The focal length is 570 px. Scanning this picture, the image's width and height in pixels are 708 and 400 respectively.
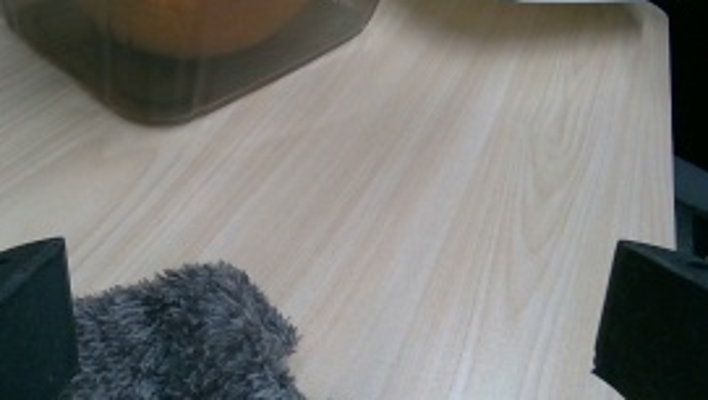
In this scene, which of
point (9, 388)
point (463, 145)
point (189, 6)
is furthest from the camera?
point (463, 145)

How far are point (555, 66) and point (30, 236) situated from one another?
346 millimetres

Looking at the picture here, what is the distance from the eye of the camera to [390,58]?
0.355m

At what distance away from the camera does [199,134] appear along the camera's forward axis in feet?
0.847

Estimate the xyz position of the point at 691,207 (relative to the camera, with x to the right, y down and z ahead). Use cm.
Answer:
(85.5, 2.2, 155.9)

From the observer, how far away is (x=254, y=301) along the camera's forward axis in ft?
0.572

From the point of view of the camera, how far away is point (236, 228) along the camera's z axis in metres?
0.224

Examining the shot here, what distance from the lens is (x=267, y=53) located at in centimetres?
28.1

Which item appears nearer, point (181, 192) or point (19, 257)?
point (19, 257)

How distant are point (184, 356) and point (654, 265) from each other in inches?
4.60

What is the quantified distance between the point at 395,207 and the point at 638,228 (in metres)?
0.130

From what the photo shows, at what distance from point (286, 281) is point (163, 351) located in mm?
62

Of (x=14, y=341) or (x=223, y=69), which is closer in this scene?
(x=14, y=341)

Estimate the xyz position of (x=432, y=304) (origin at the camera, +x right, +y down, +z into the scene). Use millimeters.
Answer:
(30, 41, 227)

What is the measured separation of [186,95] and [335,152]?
75 mm

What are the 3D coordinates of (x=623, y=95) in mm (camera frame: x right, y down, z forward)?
(177, -69, 404)

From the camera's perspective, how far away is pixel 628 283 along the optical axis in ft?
0.300

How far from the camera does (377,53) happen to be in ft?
1.166

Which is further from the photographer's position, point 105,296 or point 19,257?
point 105,296

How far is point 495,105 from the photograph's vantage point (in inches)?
13.70

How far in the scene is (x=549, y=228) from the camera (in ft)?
0.924

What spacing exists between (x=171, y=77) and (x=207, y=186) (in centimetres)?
4.9

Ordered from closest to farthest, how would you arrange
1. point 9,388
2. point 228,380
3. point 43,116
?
point 9,388, point 228,380, point 43,116
